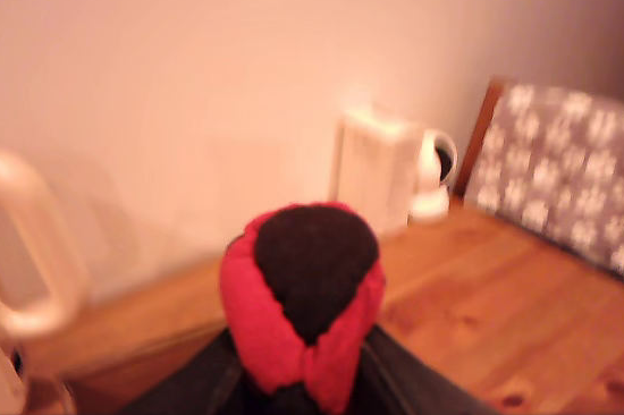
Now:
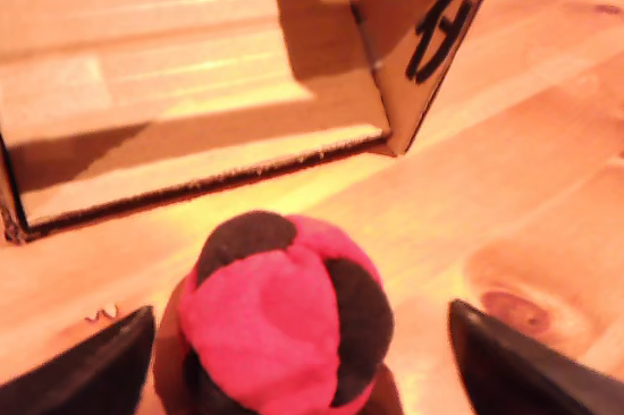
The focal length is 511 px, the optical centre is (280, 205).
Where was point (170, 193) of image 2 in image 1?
out of view
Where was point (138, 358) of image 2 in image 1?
on the gripper
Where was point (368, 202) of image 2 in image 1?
out of view
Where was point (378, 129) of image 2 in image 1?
out of view
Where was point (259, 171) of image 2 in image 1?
out of view
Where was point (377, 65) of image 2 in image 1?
out of view
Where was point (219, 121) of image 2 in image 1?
out of view
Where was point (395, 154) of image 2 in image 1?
out of view
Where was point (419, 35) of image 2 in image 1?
out of view
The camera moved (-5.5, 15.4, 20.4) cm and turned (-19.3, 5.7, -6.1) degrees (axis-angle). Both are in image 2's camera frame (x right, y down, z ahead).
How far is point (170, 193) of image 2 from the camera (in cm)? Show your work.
Same point in image 1: out of view, so can't triangulate
Depth ≈ 17.6 cm
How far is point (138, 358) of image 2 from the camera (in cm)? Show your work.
Same point in image 1: it moves with the camera, so can't triangulate
Depth ≈ 11.6 cm
